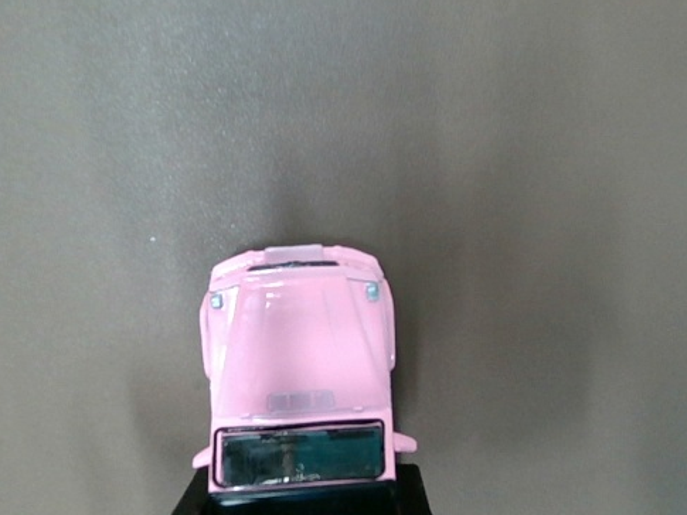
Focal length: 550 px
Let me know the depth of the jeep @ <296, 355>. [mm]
131
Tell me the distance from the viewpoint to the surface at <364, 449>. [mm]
125
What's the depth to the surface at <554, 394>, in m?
0.170
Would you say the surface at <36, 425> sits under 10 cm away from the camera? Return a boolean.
False
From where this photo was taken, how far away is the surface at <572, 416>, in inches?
6.7
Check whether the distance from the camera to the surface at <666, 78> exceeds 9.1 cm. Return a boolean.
True
